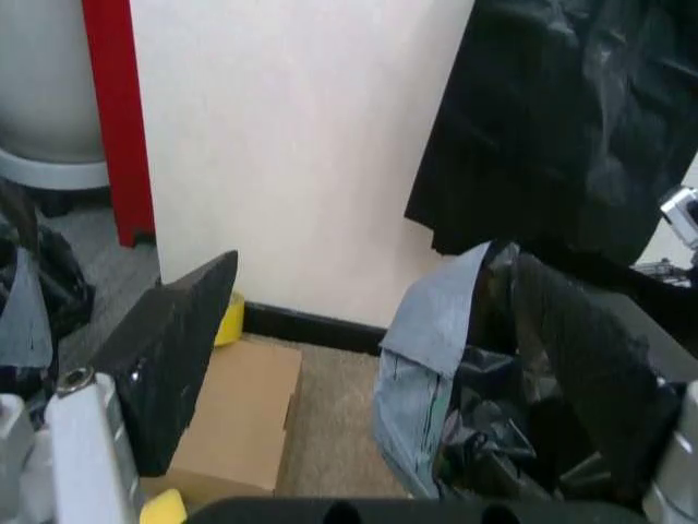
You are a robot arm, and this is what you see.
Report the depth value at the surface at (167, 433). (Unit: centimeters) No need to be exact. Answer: 8 cm
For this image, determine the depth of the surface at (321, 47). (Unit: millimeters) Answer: 484 mm
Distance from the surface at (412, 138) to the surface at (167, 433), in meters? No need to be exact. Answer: 0.49 m
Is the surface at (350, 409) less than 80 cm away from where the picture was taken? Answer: yes
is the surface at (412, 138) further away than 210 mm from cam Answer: yes
